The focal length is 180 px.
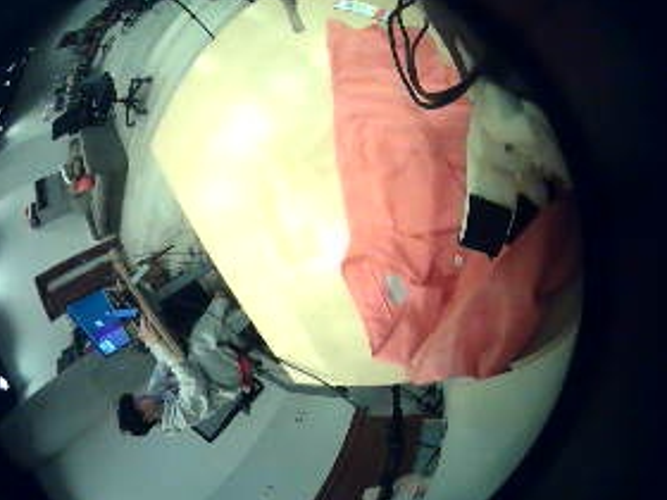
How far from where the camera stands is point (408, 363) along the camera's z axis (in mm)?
231

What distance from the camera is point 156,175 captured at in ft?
3.877

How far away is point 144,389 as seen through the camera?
2.394 ft

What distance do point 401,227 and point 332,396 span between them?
1.941 metres

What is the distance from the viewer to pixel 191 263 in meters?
1.442

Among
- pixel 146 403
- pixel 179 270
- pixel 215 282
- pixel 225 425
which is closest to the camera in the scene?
pixel 146 403

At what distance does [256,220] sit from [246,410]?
1460mm

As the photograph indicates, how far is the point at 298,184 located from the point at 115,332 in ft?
6.574

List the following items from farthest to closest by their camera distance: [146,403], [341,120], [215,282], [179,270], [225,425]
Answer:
[179,270] → [215,282] → [225,425] → [146,403] → [341,120]

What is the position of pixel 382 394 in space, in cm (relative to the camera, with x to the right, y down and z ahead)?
(23.1, 52.1, 57.0)

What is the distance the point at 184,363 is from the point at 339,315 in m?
0.955

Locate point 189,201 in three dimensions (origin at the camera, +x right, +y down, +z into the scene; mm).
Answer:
(-298, -119, 295)

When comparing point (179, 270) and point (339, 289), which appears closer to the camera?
point (339, 289)

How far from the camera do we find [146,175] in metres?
1.209

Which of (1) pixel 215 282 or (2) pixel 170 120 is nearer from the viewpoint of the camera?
(2) pixel 170 120

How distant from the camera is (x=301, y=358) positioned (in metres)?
0.378

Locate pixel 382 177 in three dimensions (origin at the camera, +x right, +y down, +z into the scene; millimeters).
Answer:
(55, -77, 194)

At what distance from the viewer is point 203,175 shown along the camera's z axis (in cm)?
26.6

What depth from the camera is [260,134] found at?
0.225 m

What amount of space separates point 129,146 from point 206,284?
2222mm

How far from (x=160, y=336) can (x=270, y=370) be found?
4.683ft

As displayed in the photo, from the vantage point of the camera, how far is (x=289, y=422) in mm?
1263

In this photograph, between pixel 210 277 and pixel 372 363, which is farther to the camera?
pixel 210 277
